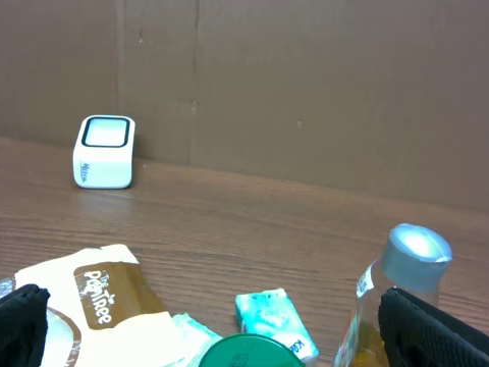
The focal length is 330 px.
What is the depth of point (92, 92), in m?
0.63
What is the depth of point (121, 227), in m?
0.44
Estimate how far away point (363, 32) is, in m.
0.51
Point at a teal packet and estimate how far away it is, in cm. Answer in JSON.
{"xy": [266, 311], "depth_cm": 29.5}
